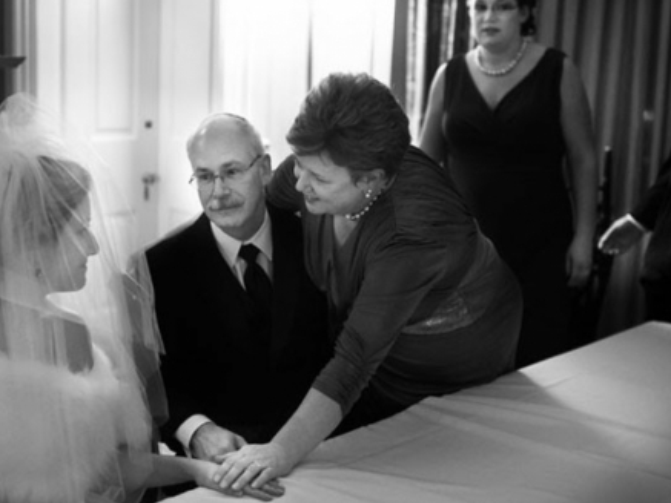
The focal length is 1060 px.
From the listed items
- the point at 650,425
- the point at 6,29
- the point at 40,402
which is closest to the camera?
the point at 40,402

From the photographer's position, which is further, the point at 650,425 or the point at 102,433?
the point at 650,425

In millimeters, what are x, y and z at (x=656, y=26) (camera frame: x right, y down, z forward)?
(1334, -936, 4537)

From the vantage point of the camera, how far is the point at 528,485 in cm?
177

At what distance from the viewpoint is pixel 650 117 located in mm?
4564

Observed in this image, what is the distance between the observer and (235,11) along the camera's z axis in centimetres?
534

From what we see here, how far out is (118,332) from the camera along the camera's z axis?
1.97 metres

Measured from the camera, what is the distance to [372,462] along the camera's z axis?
72.9 inches

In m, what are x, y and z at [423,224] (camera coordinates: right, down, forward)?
(0.17, -0.05, 2.10)

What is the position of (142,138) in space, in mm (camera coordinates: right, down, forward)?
(-1015, -593, 5546)

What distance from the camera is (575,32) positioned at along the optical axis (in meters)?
4.71

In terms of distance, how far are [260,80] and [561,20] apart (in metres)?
1.54

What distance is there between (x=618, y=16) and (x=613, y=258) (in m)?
1.03

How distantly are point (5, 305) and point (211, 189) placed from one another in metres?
0.59

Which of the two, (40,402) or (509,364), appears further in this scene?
(509,364)

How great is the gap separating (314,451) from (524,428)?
44cm

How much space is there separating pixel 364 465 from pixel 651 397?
0.81 meters

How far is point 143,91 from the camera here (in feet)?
18.2

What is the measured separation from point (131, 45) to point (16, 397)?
13.2 ft

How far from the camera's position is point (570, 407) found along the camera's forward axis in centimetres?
222

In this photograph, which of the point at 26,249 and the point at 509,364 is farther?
the point at 509,364

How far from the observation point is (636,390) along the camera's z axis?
2.38 metres

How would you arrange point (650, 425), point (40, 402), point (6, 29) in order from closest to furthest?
point (40, 402)
point (650, 425)
point (6, 29)
